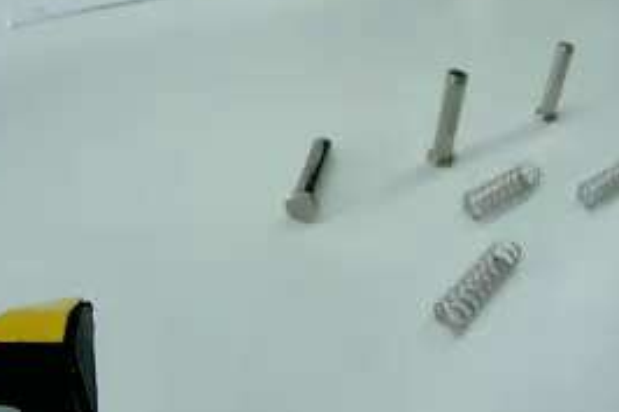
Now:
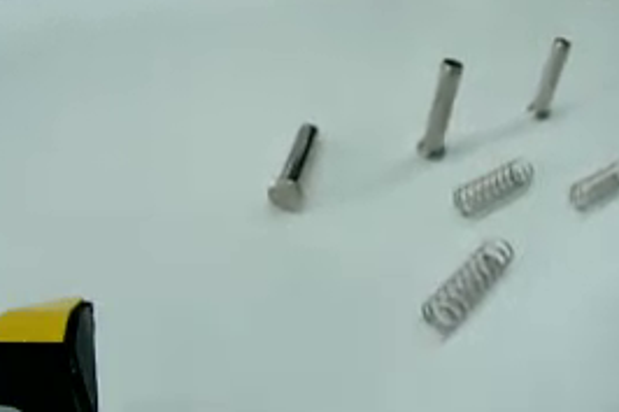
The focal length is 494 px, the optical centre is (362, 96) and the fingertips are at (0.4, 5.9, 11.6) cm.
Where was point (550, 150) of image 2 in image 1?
[557, 152]
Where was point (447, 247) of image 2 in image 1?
[458, 250]
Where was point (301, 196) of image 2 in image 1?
[316, 207]
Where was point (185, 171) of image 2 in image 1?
[200, 187]
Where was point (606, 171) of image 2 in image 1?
[612, 170]
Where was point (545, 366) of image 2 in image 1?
[553, 362]
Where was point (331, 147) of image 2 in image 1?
[344, 159]
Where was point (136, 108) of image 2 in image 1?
[151, 128]
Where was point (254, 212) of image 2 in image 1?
[269, 224]
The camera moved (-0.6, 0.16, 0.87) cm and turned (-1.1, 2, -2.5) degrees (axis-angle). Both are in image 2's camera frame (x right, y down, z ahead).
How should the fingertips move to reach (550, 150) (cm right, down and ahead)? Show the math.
In image 1: (557, 152)
Lens distortion: small
Without the rotation = (557, 152) rotated by (1.1, -2, 2.5) degrees = (535, 150)
Shift in x = 535 - 550 = -15 px
Pixels from centre = 535 - 362 = 173 px
Depth = (focal length · move right - pixels from centre · move ahead) / shift = (494 · (-0.6) - 173 · 0.87) / (-15) = (-296.4 - 150.51) / (-15) = -446.91 / (-15) = 29.8 cm
Right of the camera ≈ 11.9 cm
Down from the camera ≈ 3.4 cm
Offset = (right, down, depth) - fingertips = (11.9, 3.4, 29.8) - (0.4, 5.9, 11.6) = (11.5, -2.5, 18.2) cm
Would closing now pinch that exact spot? no
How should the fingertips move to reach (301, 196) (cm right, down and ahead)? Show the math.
In image 1: (316, 207)
Lens distortion: small
Without the rotation = (316, 207) rotated by (1.1, -2, 2.5) degrees = (294, 195)
Shift in x = 294 - 301 = -7 px, too small to triangulate
Depth by eye ≈ 22.4 cm
Right of the camera = (x - centre x) · depth / focal length = (301 - 362) · 22.4 / 494 = -2.8 cm
Down from the camera = (y - centre y) · depth / focal length = (196 - 96) · 22.4 / 494 = 4.5 cm
Offset = (right, down, depth) - fingertips = (-2.8, 4.5, 22.4) - (0.4, 5.9, 11.6) = (-3.2, -1.4, 10.8) cm
Would closing now pinch that exact spot? no
